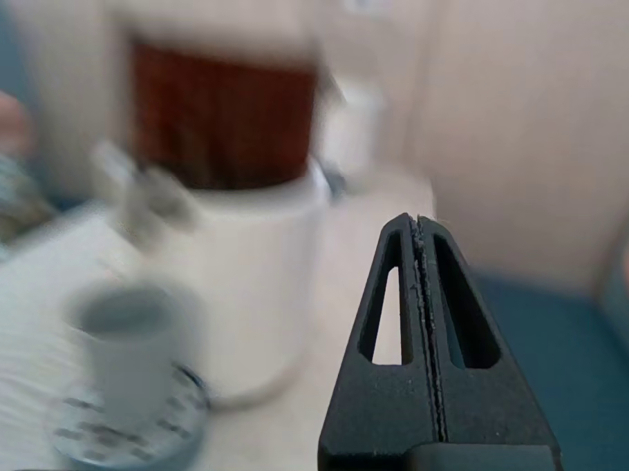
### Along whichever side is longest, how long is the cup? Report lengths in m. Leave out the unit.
0.114

